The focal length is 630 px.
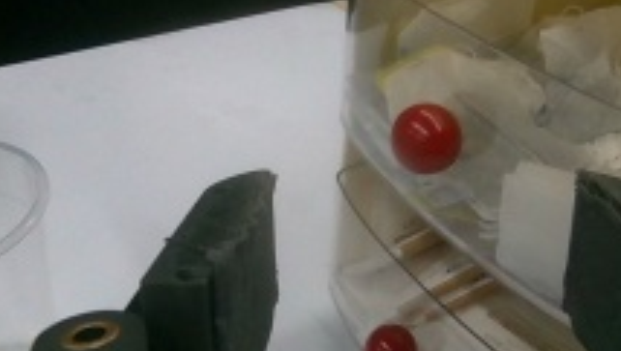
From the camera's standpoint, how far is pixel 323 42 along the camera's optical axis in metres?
0.512

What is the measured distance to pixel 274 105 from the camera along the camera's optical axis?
0.428m

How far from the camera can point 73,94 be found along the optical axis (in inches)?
16.77

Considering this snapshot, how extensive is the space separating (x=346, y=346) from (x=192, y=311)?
21.1 cm

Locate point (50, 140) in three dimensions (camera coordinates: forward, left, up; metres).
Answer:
(0.383, 0.151, 0.020)

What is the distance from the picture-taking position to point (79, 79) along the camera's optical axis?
1.450ft

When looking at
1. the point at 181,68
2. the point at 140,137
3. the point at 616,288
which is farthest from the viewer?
the point at 181,68

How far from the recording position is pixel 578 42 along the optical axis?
0.181 m

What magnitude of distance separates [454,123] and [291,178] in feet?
0.726

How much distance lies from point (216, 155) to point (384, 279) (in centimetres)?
19.1

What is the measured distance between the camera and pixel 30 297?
0.201m

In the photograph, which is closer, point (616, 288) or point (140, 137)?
point (616, 288)

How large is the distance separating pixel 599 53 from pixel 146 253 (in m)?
0.223

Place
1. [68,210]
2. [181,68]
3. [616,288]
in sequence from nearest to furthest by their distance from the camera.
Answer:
[616,288], [68,210], [181,68]

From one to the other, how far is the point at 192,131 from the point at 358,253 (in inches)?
7.91

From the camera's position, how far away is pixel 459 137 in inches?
5.92

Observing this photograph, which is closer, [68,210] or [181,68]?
[68,210]

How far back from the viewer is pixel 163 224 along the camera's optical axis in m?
0.329

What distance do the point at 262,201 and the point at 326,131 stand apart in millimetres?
319

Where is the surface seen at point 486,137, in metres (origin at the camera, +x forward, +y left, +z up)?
(0.150, -0.043, 0.009)

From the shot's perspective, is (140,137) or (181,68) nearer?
(140,137)

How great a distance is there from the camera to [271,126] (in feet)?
1.339

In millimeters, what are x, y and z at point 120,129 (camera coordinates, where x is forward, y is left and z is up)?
(398, 115, 28)
